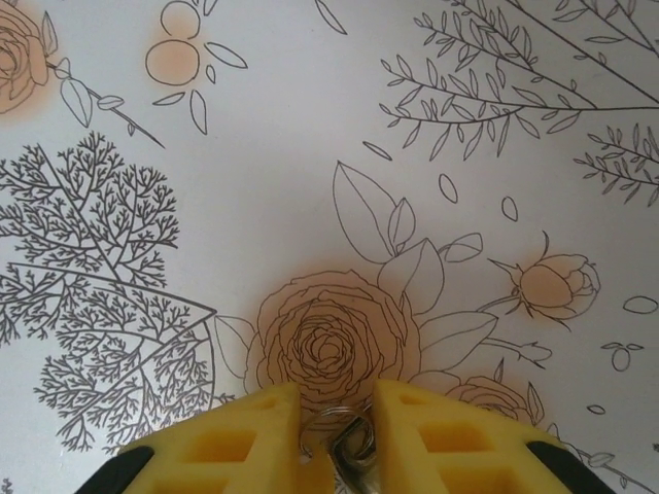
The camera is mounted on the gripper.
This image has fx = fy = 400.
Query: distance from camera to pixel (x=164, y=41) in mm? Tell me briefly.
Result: About 94 mm.
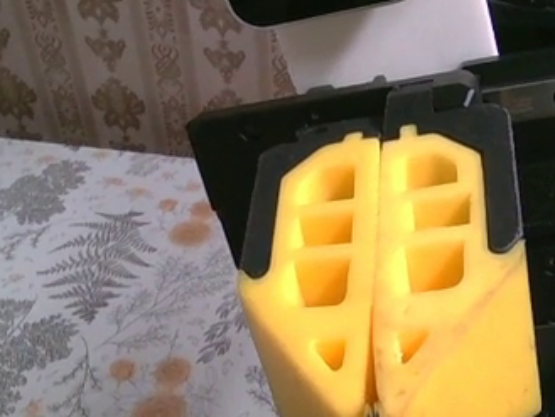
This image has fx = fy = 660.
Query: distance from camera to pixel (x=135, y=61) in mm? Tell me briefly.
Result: About 806 mm.
